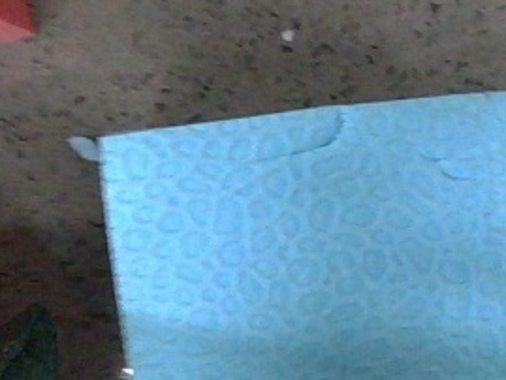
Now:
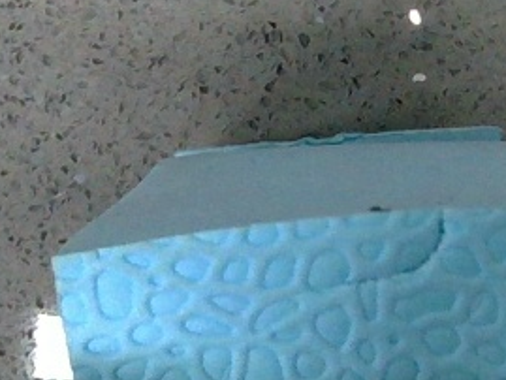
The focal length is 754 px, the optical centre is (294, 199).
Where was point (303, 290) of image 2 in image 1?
moved
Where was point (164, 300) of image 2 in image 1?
moved
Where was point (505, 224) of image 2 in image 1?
moved
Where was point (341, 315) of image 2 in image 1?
moved
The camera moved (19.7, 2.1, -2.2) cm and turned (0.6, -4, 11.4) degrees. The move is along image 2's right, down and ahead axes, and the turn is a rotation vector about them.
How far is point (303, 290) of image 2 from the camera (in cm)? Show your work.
Same point in image 1: it moved, so can't triangulate
Depth ≈ 6.5 cm
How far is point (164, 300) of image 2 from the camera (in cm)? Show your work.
Same point in image 1: it moved, so can't triangulate
Depth ≈ 6.6 cm
